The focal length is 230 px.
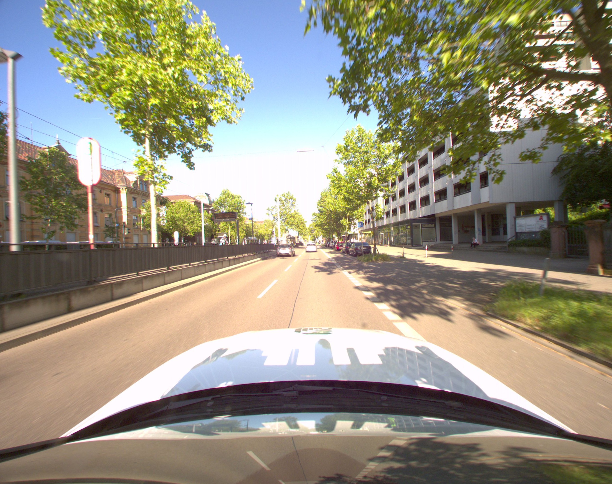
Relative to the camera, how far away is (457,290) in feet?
21.2

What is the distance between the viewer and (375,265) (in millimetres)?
13704

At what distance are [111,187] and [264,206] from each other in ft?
114

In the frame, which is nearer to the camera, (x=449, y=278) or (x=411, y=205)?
(x=449, y=278)

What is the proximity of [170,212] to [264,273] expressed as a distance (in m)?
45.2

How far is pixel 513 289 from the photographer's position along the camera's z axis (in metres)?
5.43

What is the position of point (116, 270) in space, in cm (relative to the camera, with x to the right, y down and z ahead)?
(-512, 77, 605)

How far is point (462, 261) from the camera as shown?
13856mm

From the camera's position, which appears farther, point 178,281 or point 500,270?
point 500,270

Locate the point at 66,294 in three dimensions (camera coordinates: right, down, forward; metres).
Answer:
(-4.97, 1.08, 4.67)

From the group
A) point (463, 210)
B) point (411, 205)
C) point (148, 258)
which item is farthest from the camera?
point (411, 205)

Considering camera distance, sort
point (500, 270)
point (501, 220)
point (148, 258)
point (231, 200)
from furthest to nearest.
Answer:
point (231, 200)
point (501, 220)
point (500, 270)
point (148, 258)

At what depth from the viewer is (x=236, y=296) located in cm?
636

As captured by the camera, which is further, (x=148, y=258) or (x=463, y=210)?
(x=463, y=210)

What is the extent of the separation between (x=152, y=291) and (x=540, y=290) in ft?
31.2

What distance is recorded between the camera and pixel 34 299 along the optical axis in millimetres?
4133

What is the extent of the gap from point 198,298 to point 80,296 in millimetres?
2326

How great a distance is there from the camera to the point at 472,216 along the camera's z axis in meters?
31.7

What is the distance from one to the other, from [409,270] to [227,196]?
43732 millimetres

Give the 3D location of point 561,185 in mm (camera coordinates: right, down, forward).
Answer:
(21542, -4686, 19628)

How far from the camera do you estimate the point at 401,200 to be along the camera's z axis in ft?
132

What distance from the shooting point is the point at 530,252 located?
16.2 metres

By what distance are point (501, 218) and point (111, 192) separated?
225 ft
